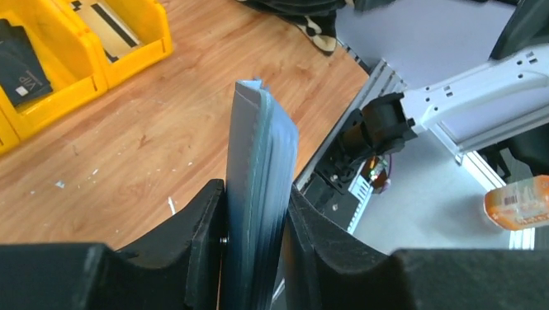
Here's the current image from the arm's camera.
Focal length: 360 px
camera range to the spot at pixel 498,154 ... 237.0cm.
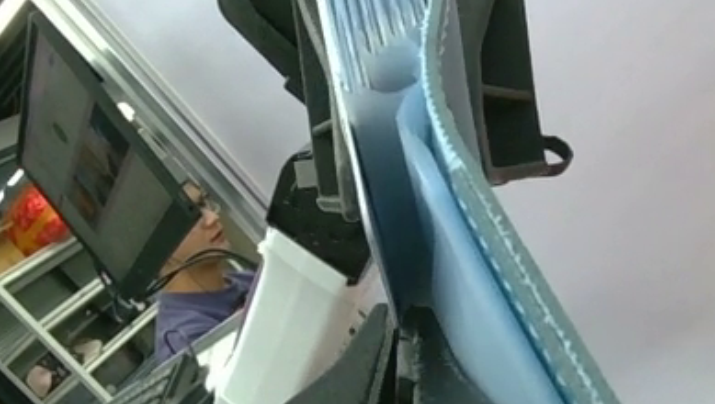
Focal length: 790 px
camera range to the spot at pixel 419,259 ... 13.2cm.
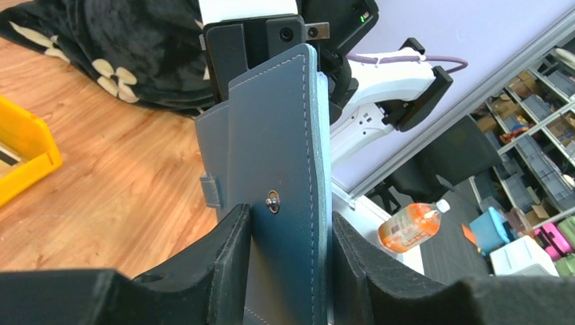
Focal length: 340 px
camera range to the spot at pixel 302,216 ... 11.9cm.
